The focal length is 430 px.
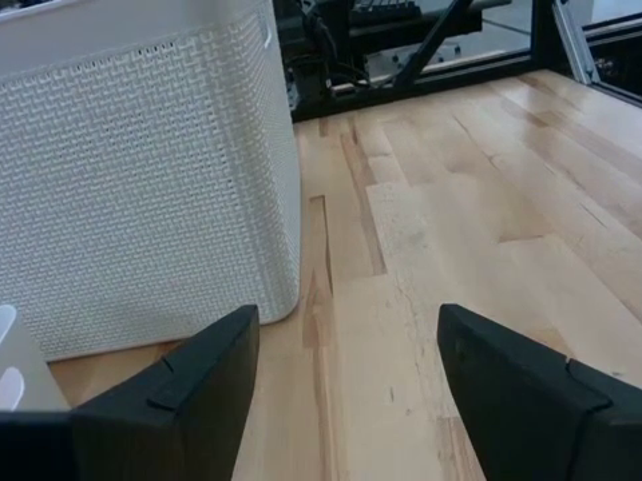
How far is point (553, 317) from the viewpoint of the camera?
26.8 cm

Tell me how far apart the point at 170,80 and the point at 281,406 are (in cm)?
19.1

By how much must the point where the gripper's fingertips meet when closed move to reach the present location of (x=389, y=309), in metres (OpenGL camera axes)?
(0.040, -0.028, -0.193)

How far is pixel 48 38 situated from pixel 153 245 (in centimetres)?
12.7

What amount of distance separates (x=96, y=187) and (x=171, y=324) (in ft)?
0.378

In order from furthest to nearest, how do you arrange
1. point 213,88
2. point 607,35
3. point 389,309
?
point 607,35 → point 389,309 → point 213,88

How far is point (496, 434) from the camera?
79 millimetres

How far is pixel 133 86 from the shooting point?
226 millimetres

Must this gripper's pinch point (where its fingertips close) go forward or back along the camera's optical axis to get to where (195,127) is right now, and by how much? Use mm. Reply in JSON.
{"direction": "forward", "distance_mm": 129}

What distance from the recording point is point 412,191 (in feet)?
1.443

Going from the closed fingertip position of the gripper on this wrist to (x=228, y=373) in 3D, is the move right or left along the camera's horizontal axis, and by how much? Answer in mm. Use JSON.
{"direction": "left", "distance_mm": 25}

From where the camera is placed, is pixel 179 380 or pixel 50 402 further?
pixel 50 402

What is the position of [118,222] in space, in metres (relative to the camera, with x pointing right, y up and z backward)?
(-0.127, 0.011, -0.268)

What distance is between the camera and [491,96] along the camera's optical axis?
63.5 cm

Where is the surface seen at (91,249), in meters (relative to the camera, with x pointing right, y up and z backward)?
(-0.150, -0.006, -0.278)

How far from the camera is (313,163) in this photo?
21.91 inches

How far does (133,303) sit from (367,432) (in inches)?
7.29

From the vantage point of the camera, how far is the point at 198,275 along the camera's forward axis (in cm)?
29.4

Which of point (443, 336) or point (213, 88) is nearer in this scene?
point (443, 336)

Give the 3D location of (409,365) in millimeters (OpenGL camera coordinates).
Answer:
(53, -75, -259)

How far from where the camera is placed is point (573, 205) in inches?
14.32

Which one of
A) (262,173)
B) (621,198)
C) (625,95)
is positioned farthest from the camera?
(625,95)

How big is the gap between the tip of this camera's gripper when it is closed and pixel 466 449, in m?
0.143

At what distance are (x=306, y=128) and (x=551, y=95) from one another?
13.66 inches

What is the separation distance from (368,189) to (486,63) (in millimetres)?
405

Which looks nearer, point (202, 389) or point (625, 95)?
point (202, 389)

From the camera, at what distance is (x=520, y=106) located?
1.903 feet
